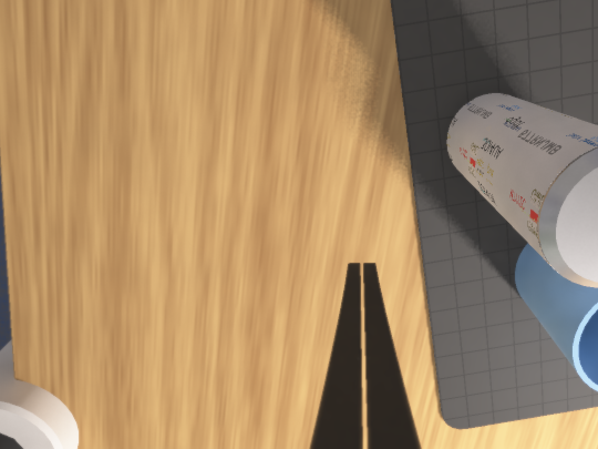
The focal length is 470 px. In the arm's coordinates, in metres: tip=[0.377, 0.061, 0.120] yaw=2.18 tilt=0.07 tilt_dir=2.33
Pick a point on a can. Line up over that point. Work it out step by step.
Can: at (574, 187)
Spot straight below the gripper: (341, 142)
Offset right in the image ~ 0.071 m
Offset up in the image ~ 0.014 m, ignoring height (the point only appears below the landing spot because of the viewpoint)
Image right, in the arm's axes = (cos(yaw), sin(yaw)) = (cos(2.18), sin(2.18)) = (-0.572, 0.820)
Image up, in the arm's axes = (-sin(yaw), cos(yaw)) = (-0.820, -0.572)
Move = offset right * image right + offset up * image up = 0.071 * (-0.572, 0.820) + 0.014 * (-0.820, -0.572) = (-0.052, 0.050) m
Goal = tip + move = (0.377, 0.061) + (-0.052, 0.050) = (0.325, 0.111) m
Length of the move = sqrt((-0.052)**2 + 0.050**2) = 0.072 m
Lined up to begin with (within 0.02 m)? 0.072 >= 0.02, so no
